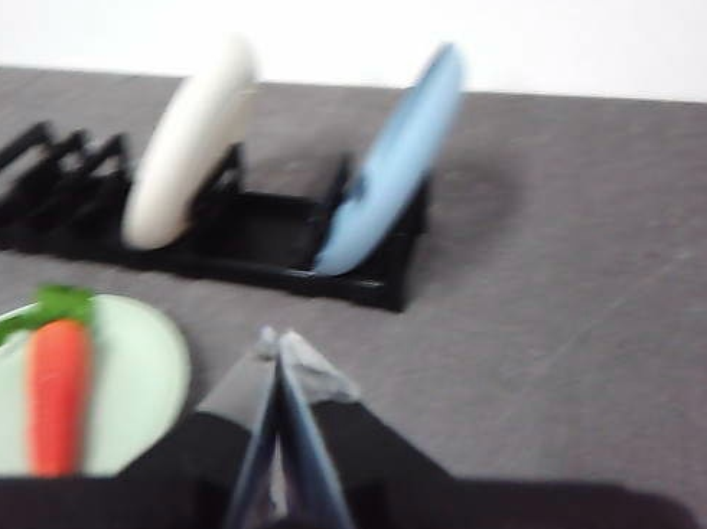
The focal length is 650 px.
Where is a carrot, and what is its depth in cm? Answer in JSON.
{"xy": [58, 346], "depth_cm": 45.6}
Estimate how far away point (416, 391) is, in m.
0.44
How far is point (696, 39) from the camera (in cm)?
68.3
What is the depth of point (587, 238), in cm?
54.8
